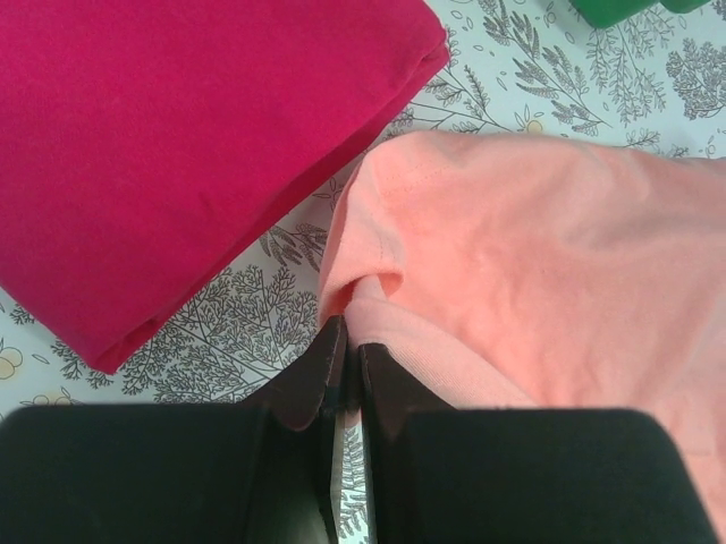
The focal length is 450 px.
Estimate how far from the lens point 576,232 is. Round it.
23 cm.
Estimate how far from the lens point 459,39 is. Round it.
25 cm.
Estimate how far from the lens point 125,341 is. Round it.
19 cm.
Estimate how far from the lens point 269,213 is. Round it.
21 cm.
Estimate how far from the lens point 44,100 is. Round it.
17 cm.
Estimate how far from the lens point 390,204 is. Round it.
20 cm.
